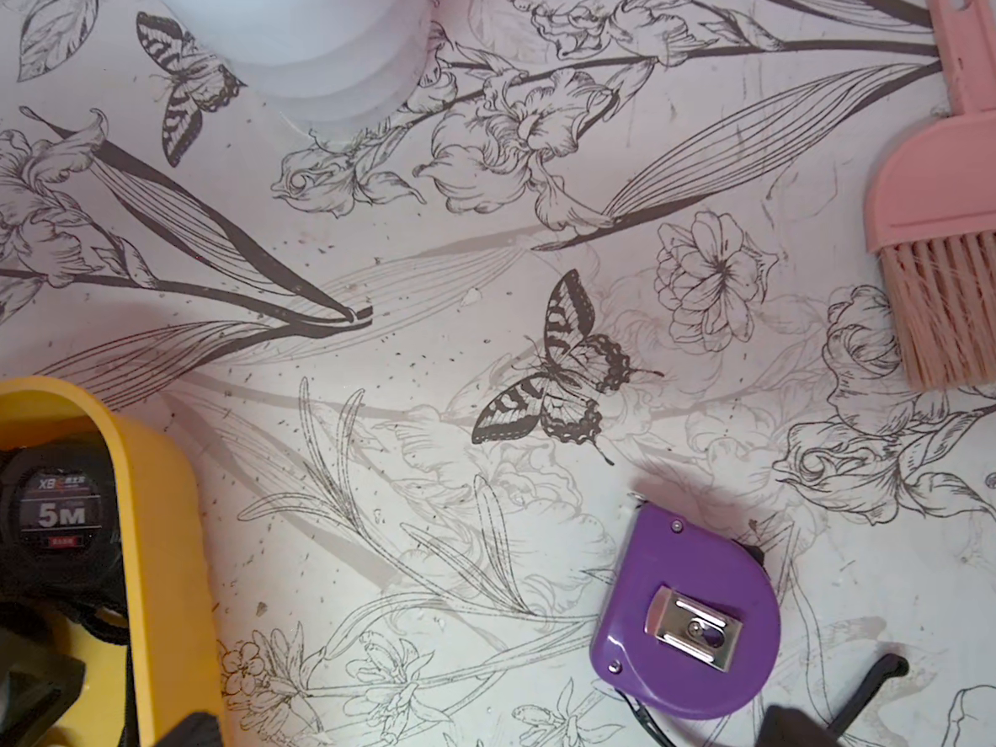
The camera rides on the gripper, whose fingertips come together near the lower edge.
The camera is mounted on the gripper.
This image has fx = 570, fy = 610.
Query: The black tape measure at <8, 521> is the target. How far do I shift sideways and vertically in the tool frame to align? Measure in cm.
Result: 21.1 left, 5.8 down
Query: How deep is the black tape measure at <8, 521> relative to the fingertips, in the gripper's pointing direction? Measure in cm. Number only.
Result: 13.7
